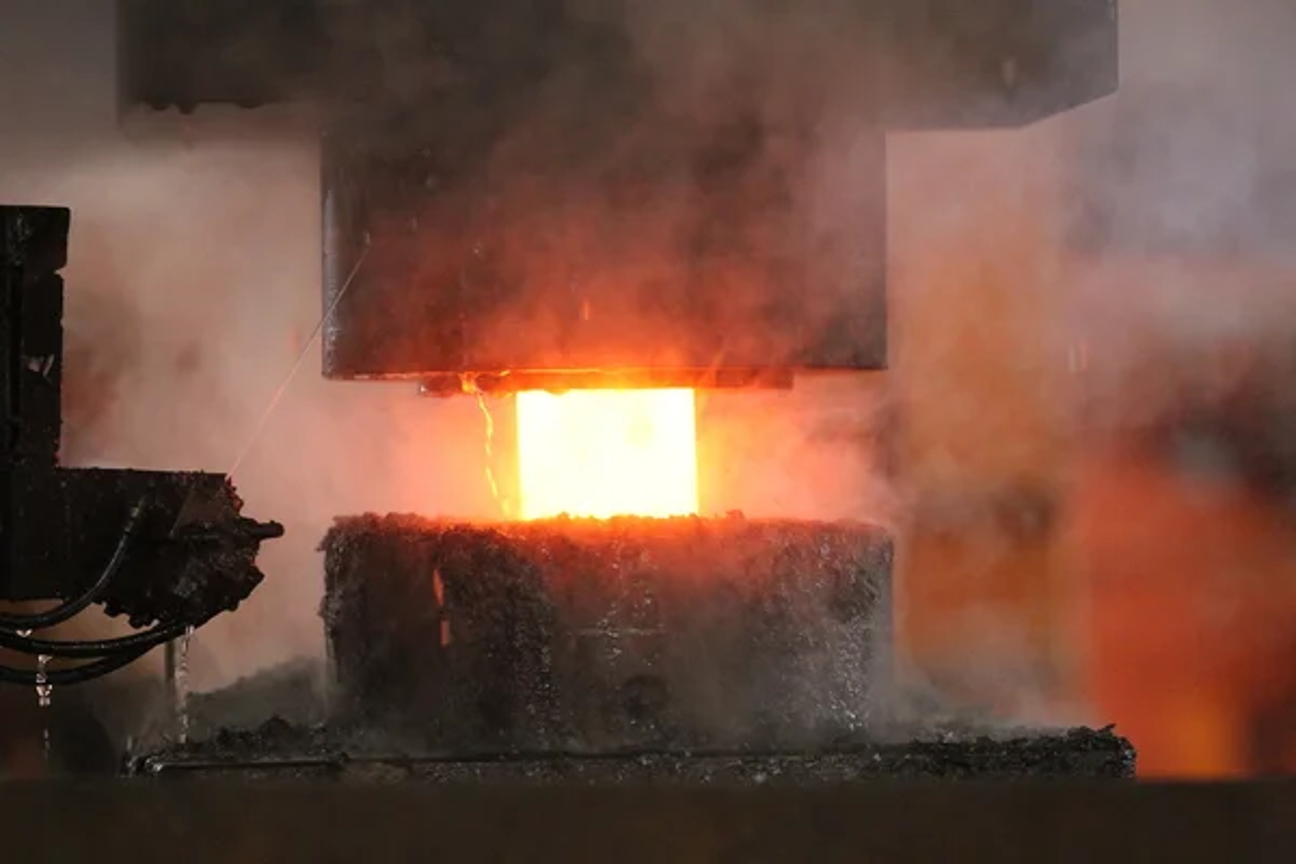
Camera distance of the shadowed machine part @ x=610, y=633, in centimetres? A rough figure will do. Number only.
212
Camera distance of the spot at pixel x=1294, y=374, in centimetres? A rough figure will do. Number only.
263
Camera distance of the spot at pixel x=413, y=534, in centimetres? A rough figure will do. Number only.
215
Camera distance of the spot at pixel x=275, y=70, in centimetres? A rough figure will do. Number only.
219
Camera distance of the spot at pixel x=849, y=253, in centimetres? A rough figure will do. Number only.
220
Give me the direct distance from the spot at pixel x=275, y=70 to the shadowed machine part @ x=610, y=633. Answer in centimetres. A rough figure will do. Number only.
61
